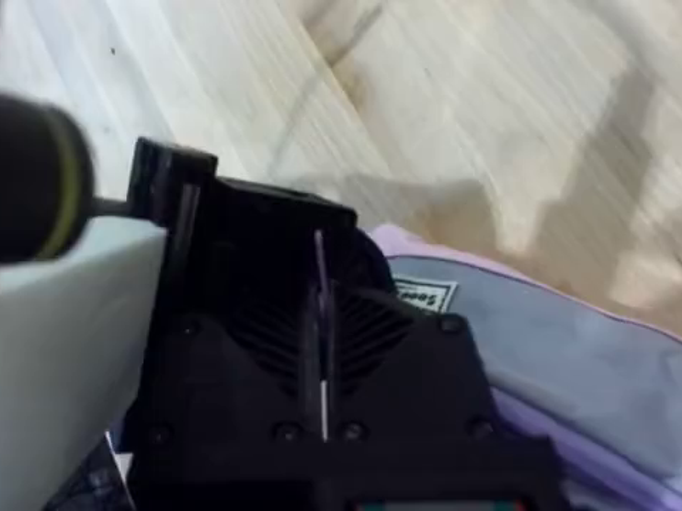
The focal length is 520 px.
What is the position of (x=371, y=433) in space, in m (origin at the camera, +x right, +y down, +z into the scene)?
(0.007, 0.041, 0.120)

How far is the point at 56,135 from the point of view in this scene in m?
0.07

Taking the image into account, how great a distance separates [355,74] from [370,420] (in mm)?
244

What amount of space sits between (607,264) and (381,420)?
0.18 meters

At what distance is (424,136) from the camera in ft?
0.97

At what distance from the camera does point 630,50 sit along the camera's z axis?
244 millimetres

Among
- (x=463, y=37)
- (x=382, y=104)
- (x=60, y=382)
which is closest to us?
(x=60, y=382)

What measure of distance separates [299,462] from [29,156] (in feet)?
0.26

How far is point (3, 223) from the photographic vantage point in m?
0.06

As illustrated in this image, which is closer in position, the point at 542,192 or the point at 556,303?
the point at 556,303

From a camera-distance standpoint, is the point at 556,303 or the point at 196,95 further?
the point at 196,95

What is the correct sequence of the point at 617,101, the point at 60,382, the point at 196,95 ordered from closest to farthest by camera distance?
the point at 60,382
the point at 617,101
the point at 196,95

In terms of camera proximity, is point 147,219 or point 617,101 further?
point 617,101

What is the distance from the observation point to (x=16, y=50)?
51.0 centimetres

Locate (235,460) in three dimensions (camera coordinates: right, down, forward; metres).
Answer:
(-0.023, 0.044, 0.111)

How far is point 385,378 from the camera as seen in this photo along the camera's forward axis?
12.7 centimetres

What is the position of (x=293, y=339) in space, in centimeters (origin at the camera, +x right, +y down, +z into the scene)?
(-1.7, 2.9, 18.0)

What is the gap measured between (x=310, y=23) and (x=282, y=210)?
187mm

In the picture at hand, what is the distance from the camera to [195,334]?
171 mm

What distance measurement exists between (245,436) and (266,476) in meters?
0.01

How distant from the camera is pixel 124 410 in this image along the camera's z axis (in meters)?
0.15

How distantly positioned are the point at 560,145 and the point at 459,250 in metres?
0.07

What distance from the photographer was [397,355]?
0.14 m
